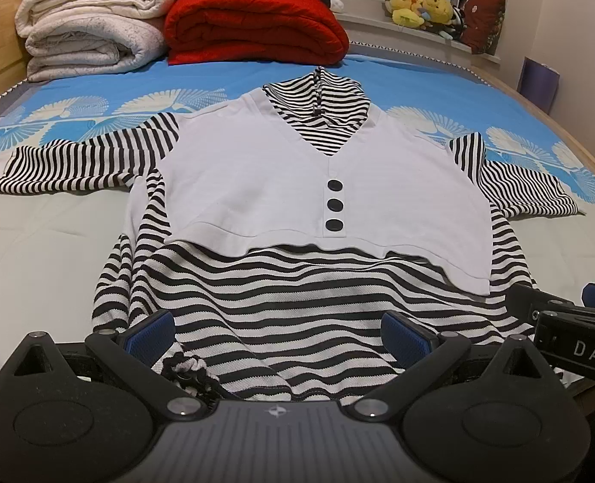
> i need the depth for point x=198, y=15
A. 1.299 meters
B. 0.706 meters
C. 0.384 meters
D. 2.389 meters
B. 0.706 meters
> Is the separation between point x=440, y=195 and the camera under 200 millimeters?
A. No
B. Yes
A. No
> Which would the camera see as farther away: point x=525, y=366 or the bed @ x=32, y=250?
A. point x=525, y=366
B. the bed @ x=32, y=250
B. the bed @ x=32, y=250
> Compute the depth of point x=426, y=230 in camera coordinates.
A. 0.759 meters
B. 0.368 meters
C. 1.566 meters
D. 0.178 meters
B. 0.368 meters
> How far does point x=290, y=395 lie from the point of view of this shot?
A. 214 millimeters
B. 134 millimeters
A. 214 millimeters
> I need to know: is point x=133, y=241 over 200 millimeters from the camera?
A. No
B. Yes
B. Yes
